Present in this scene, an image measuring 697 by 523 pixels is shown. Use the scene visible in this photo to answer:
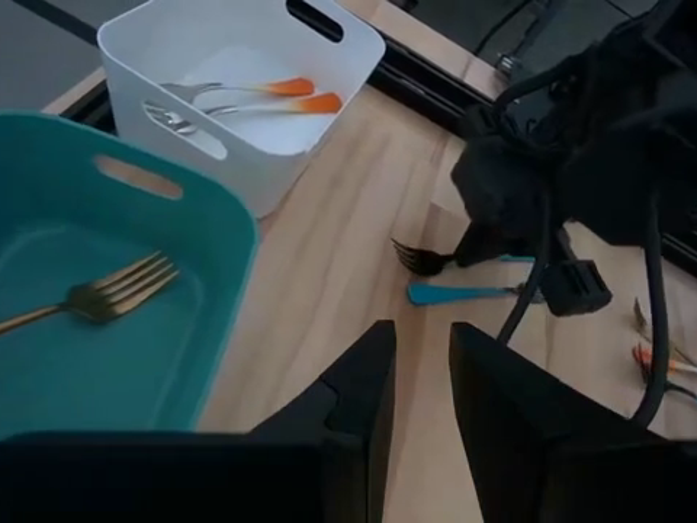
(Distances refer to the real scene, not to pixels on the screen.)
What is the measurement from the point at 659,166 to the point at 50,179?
12.43 inches

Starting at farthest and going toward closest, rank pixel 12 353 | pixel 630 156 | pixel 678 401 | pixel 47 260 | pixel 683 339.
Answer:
pixel 683 339 → pixel 678 401 → pixel 47 260 → pixel 12 353 → pixel 630 156

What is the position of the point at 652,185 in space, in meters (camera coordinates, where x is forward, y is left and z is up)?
(0.214, -0.147, 0.037)

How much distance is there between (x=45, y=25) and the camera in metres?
1.464

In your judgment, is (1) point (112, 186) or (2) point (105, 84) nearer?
(1) point (112, 186)

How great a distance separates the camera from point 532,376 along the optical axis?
2.89 inches

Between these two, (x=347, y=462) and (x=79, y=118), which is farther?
(x=79, y=118)

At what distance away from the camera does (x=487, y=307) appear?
0.395m

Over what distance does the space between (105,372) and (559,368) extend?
340 mm

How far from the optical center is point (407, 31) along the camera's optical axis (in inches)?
22.73

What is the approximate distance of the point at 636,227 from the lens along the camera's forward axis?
22.8 cm

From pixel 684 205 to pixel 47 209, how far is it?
13.52 inches

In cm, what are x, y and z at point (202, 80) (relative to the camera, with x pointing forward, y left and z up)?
(39.8, 11.9, 14.9)

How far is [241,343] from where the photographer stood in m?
0.304

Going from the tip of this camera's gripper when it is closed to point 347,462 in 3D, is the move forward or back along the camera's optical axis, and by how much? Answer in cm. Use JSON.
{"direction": "back", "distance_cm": 6.6}

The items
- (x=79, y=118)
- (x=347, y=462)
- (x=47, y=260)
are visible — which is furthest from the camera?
(x=79, y=118)

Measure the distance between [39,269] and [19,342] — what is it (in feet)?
0.143

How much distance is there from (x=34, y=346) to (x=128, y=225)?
8.3 cm

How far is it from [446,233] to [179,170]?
24.4 cm

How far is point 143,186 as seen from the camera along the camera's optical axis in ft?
0.912

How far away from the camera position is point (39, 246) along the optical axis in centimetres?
28.6

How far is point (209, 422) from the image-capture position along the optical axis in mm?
274

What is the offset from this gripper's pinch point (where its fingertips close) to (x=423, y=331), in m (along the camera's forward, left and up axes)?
(0.249, -0.038, -0.034)

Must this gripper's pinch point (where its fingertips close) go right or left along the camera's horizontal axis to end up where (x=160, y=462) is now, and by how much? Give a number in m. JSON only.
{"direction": "left", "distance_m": 0.033}

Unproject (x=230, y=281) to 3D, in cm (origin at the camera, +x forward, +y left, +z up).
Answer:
(26.7, 6.5, -1.1)

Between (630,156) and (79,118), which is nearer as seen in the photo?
(630,156)

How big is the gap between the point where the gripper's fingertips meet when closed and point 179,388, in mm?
203
